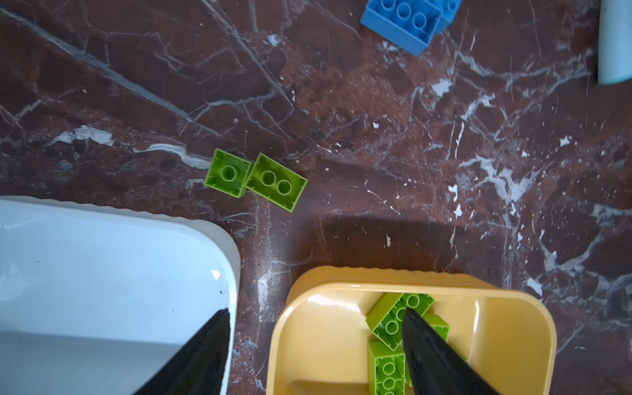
Query: How do I get the blue lego at pixel 407,21 to the location of the lime green lego at pixel 229,170? Answer in camera directions: left/right, up/down, forward/back. A rough figure will do.
Result: Left 16 cm; down 13 cm; back 0 cm.
Query: Given that the yellow tub at pixel 501,324 won't move, must the lime green lego at pixel 229,170 go left or right to reach it?
Result: Right.
Query: If the robot picked up the blue lego at pixel 407,21 and carried it over to the yellow tub at pixel 501,324, would it move up or down in the image?
Result: Down.
Query: Looking at the gripper camera image, is the lime green lego at pixel 229,170 narrower than 1 cm?
Result: No.
